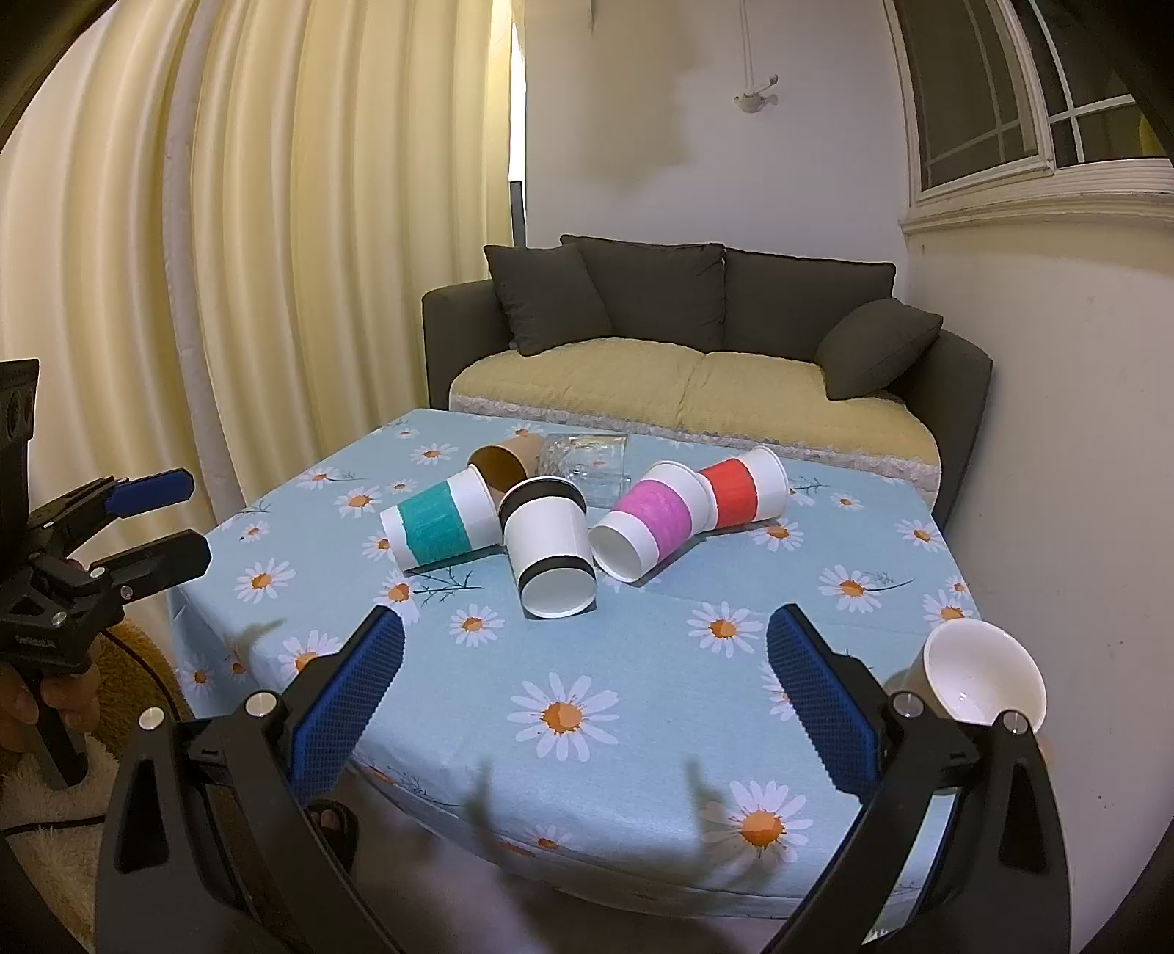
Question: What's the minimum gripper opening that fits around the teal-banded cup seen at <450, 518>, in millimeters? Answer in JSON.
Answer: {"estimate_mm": 59}

